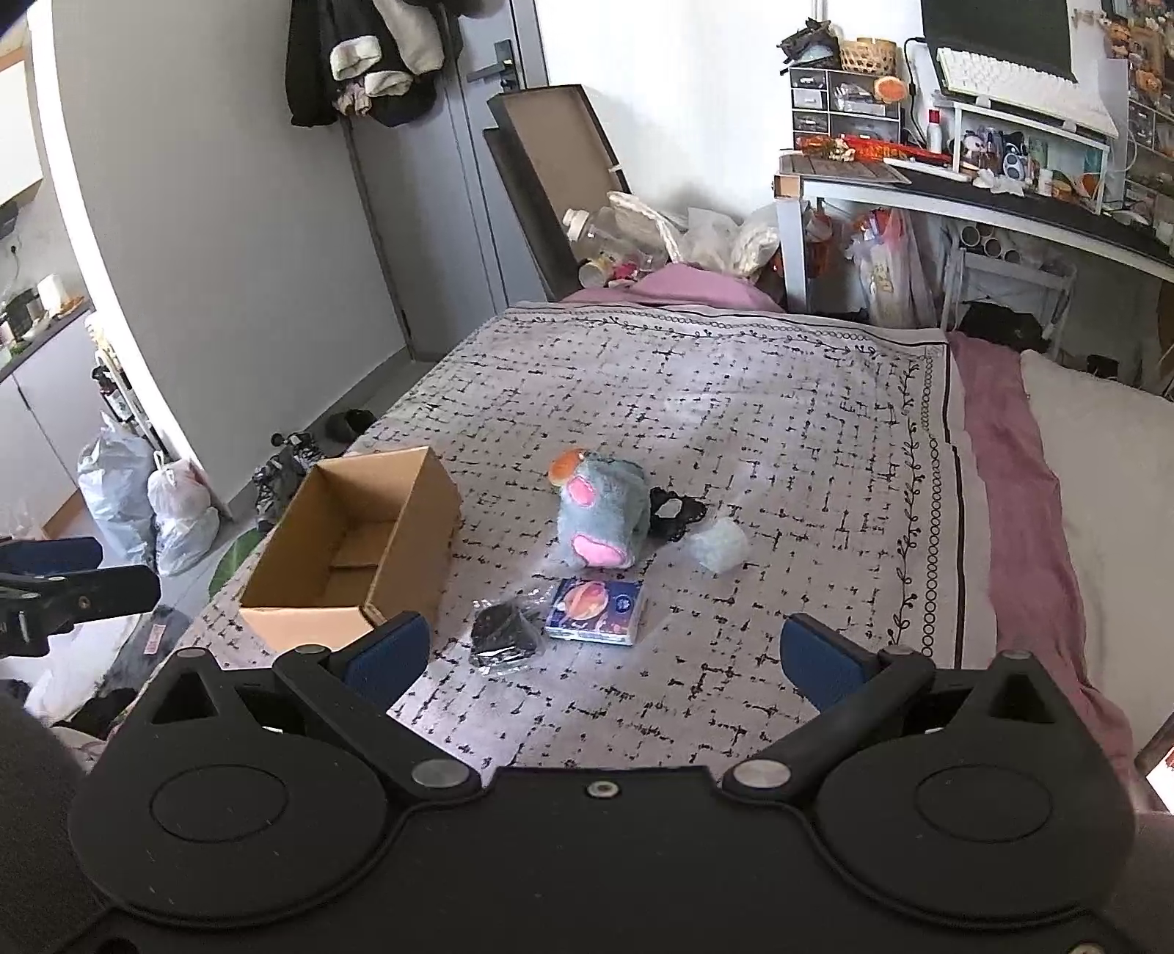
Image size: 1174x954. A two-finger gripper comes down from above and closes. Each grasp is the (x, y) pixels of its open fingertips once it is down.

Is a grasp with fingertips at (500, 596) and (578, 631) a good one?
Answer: No

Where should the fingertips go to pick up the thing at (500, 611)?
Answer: [[493, 689], [526, 605]]

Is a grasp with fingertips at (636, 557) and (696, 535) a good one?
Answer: No

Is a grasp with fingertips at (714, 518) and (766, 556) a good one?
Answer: No

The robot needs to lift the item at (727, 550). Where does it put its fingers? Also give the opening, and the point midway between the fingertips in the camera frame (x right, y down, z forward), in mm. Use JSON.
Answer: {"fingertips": [[688, 572], [754, 537]], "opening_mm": 71, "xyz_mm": [104, 63, 470]}

